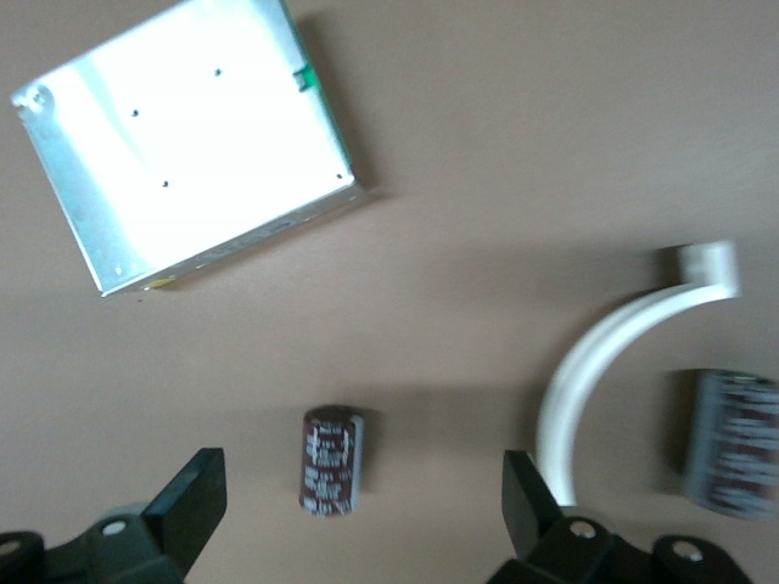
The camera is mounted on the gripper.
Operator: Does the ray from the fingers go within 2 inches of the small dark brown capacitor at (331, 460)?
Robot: Yes
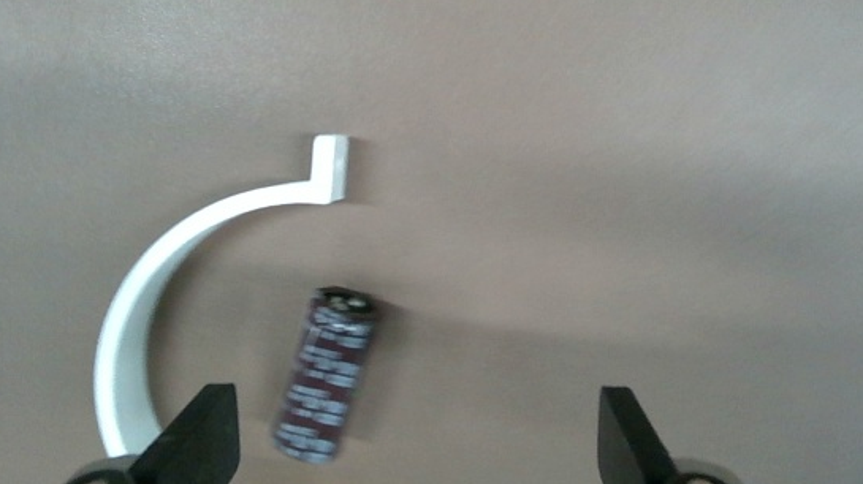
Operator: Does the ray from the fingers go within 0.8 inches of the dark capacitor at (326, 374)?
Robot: No
